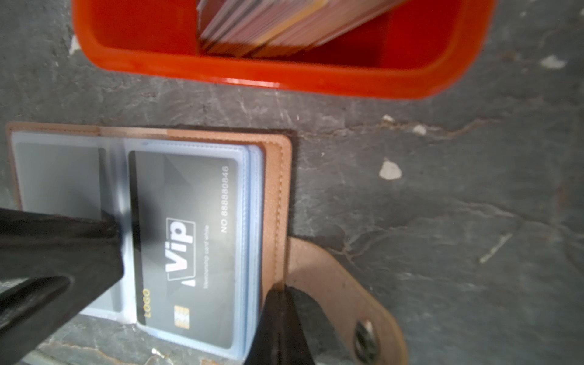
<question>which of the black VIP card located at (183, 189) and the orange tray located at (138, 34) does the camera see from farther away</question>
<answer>the black VIP card</answer>
